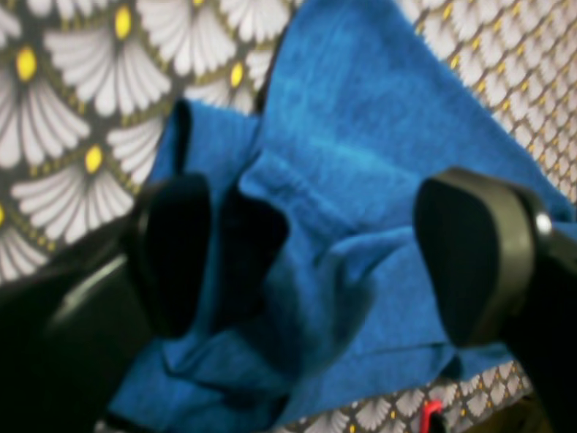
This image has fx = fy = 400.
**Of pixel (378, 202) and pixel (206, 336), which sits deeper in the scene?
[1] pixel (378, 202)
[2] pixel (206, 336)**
[1]

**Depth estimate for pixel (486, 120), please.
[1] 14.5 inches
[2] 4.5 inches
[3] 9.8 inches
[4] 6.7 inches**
[3]

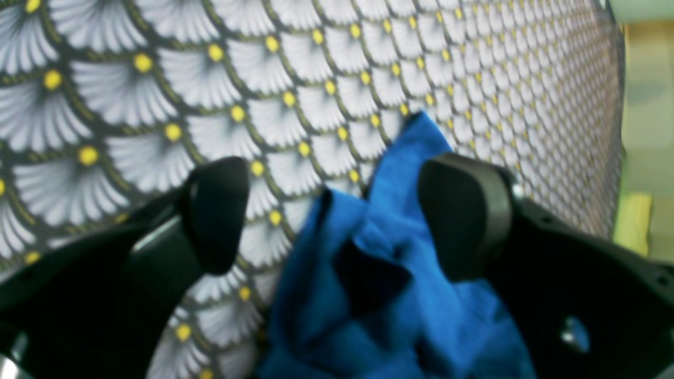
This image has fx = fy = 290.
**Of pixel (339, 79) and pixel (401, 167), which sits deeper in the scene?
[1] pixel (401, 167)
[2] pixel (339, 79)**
[1]

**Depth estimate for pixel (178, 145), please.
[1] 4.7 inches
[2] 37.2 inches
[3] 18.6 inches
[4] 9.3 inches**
[1]

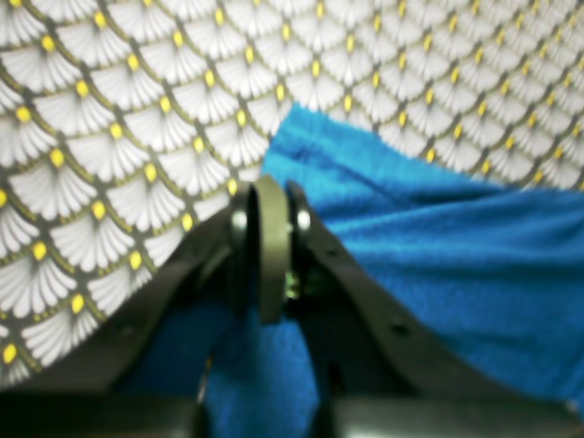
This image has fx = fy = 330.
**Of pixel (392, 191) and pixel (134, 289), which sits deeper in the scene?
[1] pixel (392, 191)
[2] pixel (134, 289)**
[1]

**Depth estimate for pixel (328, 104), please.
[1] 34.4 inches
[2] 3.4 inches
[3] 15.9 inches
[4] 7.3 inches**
[4]

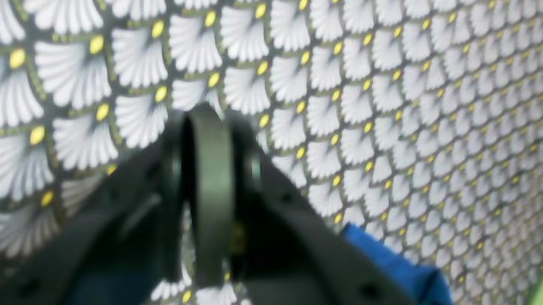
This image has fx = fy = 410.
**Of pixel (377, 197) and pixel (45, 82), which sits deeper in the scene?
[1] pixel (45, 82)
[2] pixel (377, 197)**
[2]

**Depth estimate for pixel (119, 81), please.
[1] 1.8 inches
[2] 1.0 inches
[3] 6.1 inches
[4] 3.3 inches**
[3]

